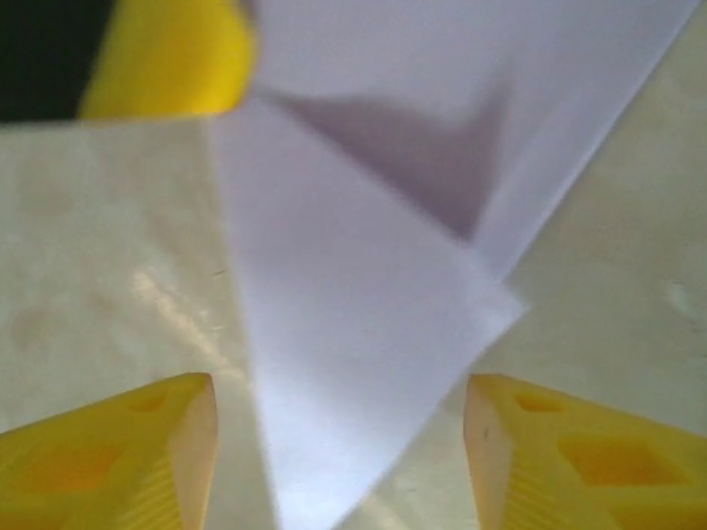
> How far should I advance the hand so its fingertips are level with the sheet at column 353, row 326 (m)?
0.061
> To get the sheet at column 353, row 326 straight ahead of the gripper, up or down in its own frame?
down
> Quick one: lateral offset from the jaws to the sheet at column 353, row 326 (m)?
right: 0.004
